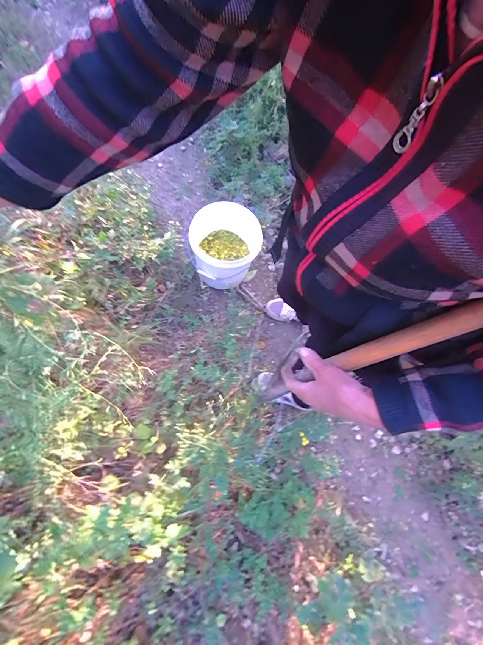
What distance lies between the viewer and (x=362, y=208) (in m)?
0.245

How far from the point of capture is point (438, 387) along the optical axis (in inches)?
11.84

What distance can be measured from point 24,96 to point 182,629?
103.4cm

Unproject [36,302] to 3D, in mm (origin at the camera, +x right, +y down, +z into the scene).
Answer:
(-457, -44, 652)

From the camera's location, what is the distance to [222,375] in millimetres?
1091

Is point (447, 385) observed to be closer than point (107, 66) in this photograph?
No

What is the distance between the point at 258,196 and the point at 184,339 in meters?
0.741

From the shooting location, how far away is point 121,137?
274 mm

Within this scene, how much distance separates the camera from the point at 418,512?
110.4 cm

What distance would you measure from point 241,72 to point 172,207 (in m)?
1.248

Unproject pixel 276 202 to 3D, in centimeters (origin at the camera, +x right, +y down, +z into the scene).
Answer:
(16.9, -57.9, 141.1)

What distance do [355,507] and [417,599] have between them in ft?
1.033

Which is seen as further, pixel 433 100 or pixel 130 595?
pixel 130 595

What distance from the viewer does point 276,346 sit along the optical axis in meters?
1.296

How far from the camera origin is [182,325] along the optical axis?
1203mm

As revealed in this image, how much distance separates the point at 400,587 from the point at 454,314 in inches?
47.36

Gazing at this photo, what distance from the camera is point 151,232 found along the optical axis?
4.308 ft

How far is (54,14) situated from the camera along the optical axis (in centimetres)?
170.9

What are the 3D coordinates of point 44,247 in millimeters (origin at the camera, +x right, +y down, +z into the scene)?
(-618, -236, 922)

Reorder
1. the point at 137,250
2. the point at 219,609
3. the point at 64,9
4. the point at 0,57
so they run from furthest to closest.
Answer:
the point at 64,9 → the point at 0,57 → the point at 137,250 → the point at 219,609

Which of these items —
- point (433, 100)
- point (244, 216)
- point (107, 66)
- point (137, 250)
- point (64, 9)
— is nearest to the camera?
point (433, 100)

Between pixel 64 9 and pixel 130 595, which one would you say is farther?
pixel 64 9

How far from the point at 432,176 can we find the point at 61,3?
2673mm
